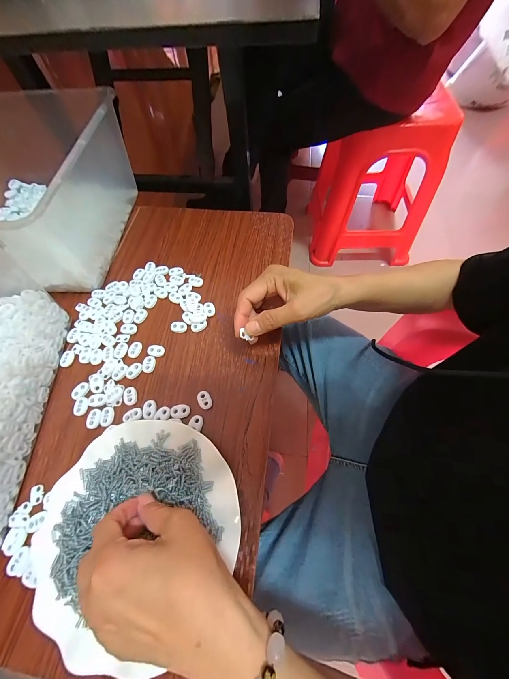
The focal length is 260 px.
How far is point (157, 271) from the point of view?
397mm

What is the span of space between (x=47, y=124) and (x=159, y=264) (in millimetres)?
308

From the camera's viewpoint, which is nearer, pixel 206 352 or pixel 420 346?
pixel 206 352

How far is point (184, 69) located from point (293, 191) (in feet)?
2.70

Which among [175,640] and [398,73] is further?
[398,73]

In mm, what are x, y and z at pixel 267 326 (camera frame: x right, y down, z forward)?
(14, -14, 276)

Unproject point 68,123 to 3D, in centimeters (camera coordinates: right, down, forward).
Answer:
(-30.8, -35.7, 42.4)

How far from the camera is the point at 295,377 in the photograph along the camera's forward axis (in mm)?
482

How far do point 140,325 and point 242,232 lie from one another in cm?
22.2

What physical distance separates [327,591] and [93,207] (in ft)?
2.15

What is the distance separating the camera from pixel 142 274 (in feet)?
1.29

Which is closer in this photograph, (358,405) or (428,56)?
(358,405)

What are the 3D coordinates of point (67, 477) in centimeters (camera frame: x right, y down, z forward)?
(-19.3, 14.2, 26.4)

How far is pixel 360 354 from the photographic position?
1.439 ft

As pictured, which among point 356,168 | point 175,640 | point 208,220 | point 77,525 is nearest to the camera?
point 175,640

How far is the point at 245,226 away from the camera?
0.43 meters

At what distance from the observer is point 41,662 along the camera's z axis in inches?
8.74

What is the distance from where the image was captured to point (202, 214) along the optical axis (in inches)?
17.92

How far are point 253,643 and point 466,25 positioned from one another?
3.237ft

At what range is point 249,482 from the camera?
26.7 cm

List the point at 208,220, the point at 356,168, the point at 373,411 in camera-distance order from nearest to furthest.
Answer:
the point at 373,411
the point at 208,220
the point at 356,168

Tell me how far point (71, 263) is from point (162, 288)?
0.13m

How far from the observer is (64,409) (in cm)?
32.1
